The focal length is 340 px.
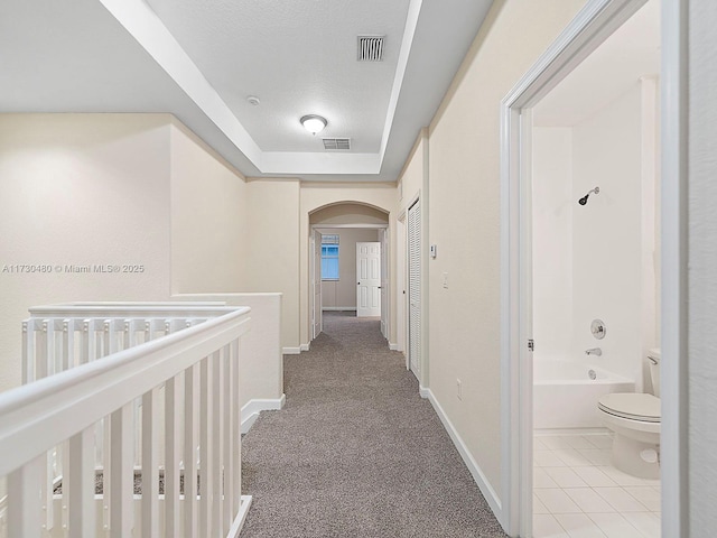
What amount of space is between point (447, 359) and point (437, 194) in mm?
1305

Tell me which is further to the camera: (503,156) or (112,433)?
(503,156)

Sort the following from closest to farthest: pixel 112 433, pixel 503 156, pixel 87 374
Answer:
pixel 87 374 < pixel 112 433 < pixel 503 156

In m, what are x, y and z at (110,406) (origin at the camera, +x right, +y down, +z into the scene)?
(-0.51, 0.28, 0.70)

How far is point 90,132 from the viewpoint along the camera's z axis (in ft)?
9.23

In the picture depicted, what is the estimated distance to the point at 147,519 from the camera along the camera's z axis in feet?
2.91

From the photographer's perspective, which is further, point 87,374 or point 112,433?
point 112,433

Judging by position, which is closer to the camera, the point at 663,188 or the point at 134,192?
the point at 663,188

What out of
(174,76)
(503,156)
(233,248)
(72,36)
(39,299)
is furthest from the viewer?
(233,248)

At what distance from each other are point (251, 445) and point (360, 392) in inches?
48.0

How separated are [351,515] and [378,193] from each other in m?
4.15

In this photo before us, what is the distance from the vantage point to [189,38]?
2316 mm

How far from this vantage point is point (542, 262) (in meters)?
3.23

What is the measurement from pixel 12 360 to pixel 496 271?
3.65 meters

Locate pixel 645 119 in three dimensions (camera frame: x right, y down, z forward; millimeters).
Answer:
(2000, -1041, 2396)

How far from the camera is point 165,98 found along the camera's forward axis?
258 centimetres

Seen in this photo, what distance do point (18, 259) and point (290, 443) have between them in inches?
104

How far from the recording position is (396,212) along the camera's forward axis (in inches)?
199

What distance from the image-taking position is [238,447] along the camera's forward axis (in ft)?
5.20

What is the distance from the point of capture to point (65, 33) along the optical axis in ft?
6.15

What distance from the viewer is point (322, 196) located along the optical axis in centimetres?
504

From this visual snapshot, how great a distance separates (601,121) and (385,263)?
12.0ft

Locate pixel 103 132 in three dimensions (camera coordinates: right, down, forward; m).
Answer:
(-2.09, -1.11, 2.82)
